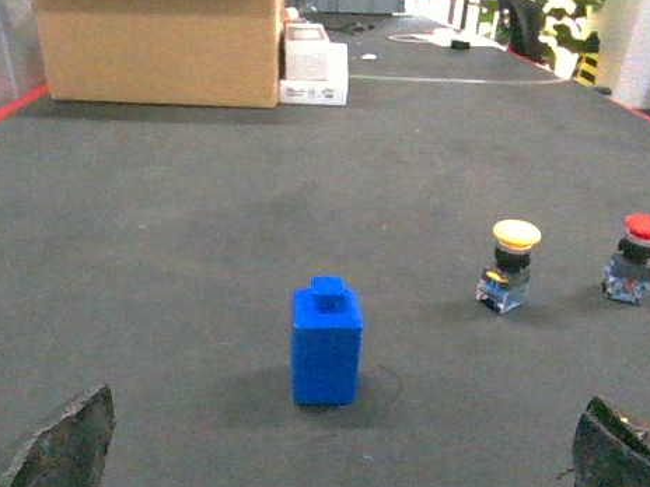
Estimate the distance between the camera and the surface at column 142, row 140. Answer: ~942 mm
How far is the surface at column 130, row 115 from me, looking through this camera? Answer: ~1064 mm
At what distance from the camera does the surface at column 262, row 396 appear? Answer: ~407 mm
